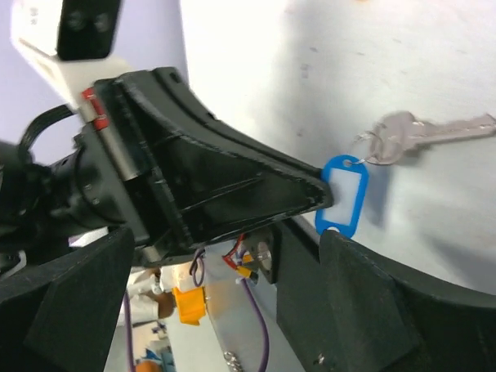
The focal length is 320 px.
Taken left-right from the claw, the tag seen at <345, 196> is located 0.06 meters right.
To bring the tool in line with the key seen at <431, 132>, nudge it right.
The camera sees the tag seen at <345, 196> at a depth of 0.17 meters.
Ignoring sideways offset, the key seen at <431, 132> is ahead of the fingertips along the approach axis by 0.02 meters.
